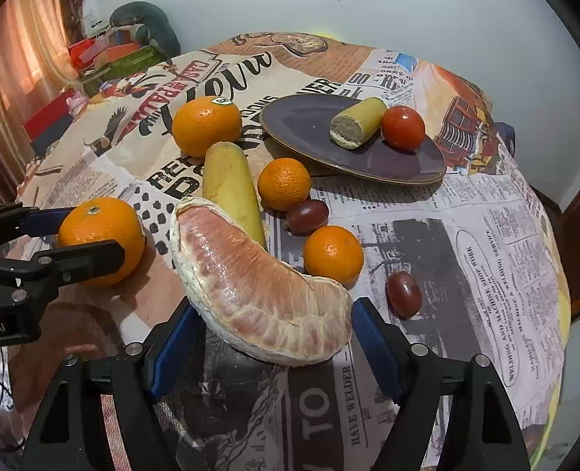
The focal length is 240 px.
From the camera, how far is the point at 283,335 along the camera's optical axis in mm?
90

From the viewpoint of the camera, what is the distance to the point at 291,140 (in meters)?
0.19

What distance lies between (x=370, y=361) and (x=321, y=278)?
0.05 metres

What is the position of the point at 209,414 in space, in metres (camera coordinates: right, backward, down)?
(-0.036, -0.085, 0.085)

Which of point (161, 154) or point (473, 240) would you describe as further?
point (161, 154)

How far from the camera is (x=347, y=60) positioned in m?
0.39

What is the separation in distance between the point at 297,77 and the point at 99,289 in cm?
39.7

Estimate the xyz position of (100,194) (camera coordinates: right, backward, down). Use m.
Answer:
(-0.178, -0.172, -0.041)

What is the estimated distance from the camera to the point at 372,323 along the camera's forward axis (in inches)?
3.53

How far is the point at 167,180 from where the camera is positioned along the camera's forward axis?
0.19 meters

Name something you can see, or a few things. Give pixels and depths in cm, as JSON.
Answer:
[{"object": "cut banana stub", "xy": [359, 123], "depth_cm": 18.7}, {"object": "peeled pomelo segment", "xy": [258, 294], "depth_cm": 9.2}, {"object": "purple plate", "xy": [309, 130], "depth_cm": 22.9}, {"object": "tomato", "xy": [403, 127], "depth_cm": 20.4}]

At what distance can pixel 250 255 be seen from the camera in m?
0.10

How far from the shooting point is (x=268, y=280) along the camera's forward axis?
0.316 ft

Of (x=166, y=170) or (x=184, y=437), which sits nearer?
(x=184, y=437)

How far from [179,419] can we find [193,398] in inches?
0.56

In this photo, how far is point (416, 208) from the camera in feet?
0.57

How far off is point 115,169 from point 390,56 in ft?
1.88
